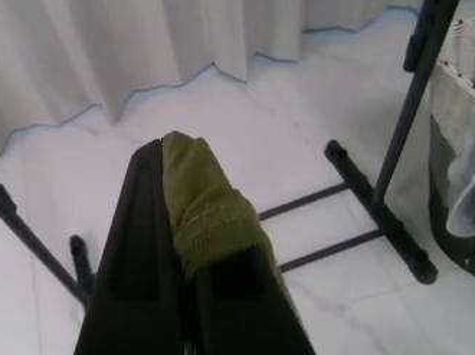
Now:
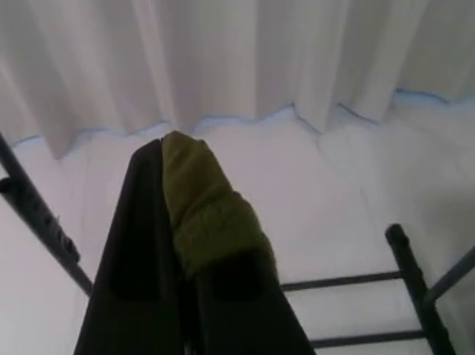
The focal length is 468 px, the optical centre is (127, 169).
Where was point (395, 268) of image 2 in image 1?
[339, 180]
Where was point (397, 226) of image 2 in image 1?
[333, 141]
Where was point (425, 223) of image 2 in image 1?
[357, 136]
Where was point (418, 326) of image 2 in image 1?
[374, 227]
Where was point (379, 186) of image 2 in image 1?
[309, 114]
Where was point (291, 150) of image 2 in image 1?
[221, 102]
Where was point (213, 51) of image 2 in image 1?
[124, 15]
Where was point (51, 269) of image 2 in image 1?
[4, 267]
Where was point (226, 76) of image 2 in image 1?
[143, 42]
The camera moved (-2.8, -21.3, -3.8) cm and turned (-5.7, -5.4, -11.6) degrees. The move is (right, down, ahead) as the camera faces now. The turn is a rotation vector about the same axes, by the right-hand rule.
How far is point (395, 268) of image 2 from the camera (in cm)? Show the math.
In image 1: (339, 180)
Lens distortion: small
With the camera's turn undone = (339, 180) rotated by (5.7, 5.4, 11.6) degrees = (392, 182)
Disparity in y = 182 - 268 = -86 px
Pixels from centre = 182 - 169 = 13 px
Depth = (focal length * move down - pixels from centre * move ahead) / disparity = (468 * (-21.3) - 13 * (-3.8)) / (-86) = (-9968.4 - (-49.4)) / (-86) = -9919 / (-86) = 115.3 cm
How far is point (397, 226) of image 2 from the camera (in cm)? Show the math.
In image 1: (333, 141)
Lens distortion: small
With the camera's turn undone = (333, 141) rotated by (5.7, 5.4, 11.6) degrees = (396, 141)
Disparity in y = 141 - 226 = -85 px
Pixels from centre = 141 - 169 = -28 px
Depth = (focal length * move down - pixels from centre * move ahead) / disparity = (468 * (-21.3) - (-28) * (-3.8)) / (-85) = (-9968.4 - 106.4) / (-85) = -10074.8 / (-85) = 118.5 cm
